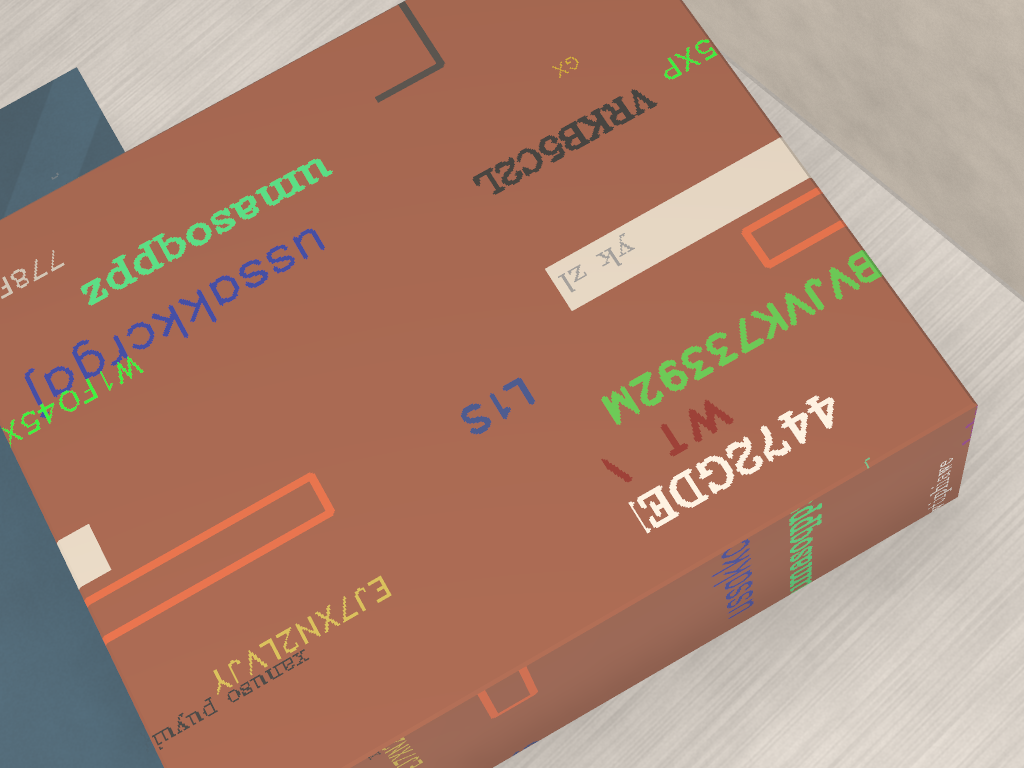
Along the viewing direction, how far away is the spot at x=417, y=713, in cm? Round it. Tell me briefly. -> Looks like 44 centimeters.
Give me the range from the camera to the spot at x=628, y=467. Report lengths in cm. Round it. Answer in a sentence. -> It's 46 centimeters away.
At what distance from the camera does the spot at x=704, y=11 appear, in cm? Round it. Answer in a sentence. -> The camera is 88 centimeters from the spot at x=704, y=11.
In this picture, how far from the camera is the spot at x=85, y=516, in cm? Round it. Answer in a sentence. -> It's roughly 47 centimeters from the lens.
